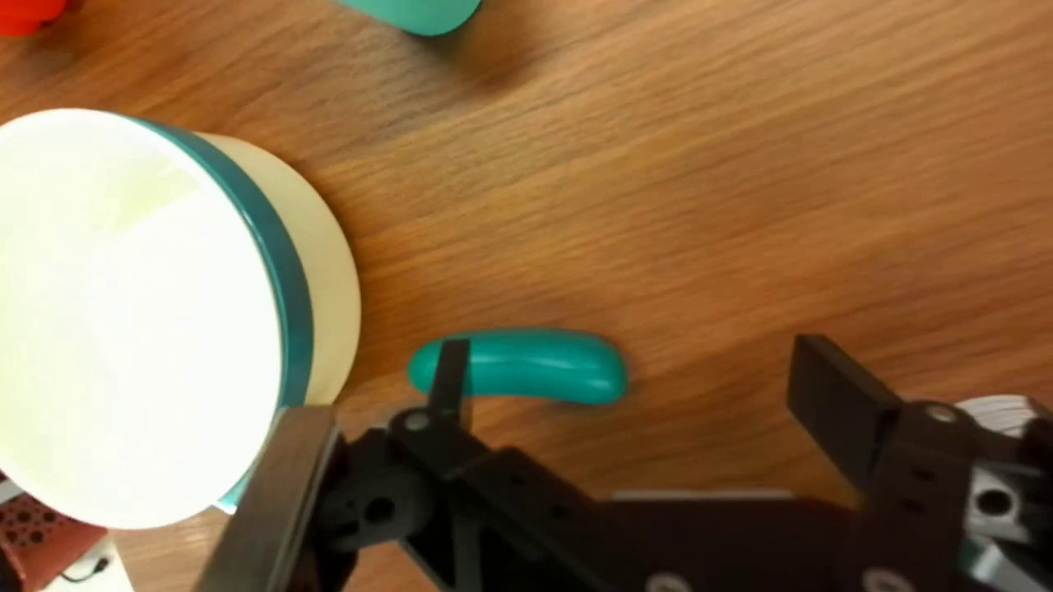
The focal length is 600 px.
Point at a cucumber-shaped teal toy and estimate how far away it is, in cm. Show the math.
Position in the image: (535, 365)
Edges: (414, 354), (625, 370)
Size in pixels = sqrt((625 - 414)^2 + (370 - 354)^2) = 212 px
Physical size ≈ 7.3 cm
Distance = focal length * physical size / size in pixels = 600 * 7.3 / 212 = 20.7 cm
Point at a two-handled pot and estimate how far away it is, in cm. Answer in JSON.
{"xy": [336, 279], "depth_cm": 20.1}
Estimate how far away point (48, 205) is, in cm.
20.2
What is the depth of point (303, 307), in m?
0.178
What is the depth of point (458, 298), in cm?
21.8
